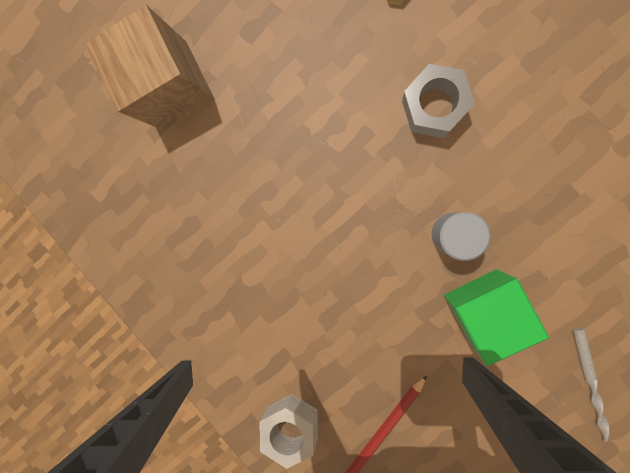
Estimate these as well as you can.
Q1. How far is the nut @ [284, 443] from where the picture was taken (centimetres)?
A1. about 26.6 centimetres

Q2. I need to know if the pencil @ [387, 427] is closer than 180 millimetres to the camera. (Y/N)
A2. N

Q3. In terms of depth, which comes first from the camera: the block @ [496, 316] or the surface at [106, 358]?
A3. the block @ [496, 316]

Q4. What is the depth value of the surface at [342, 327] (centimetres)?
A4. about 26.3 centimetres

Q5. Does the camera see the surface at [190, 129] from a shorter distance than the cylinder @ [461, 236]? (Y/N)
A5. N

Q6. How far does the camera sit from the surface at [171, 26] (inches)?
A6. about 10.7 inches

